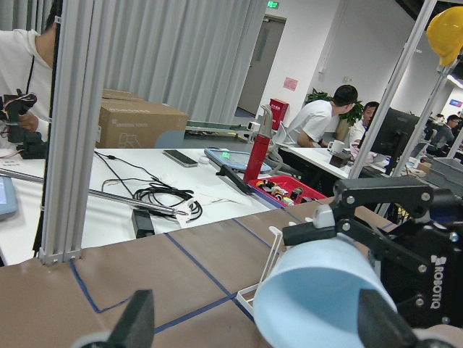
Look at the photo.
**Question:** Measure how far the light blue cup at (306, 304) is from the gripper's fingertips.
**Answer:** 0.081 metres.

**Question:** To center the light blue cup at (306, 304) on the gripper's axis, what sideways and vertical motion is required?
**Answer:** Right by 0.037 metres and down by 0.036 metres.

